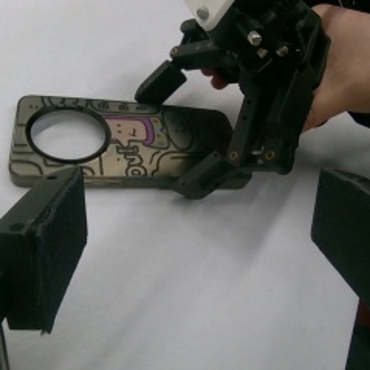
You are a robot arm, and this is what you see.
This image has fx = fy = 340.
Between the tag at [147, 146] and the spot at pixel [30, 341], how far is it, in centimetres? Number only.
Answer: 14.1
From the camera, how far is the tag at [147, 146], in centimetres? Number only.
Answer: 23.9
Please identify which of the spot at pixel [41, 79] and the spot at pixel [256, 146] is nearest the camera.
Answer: spot at pixel [256, 146]
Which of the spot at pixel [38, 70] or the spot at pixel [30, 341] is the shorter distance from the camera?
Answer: spot at pixel [30, 341]
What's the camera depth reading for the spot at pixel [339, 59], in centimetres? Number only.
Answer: 21.7
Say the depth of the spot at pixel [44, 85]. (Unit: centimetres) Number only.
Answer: 26.6
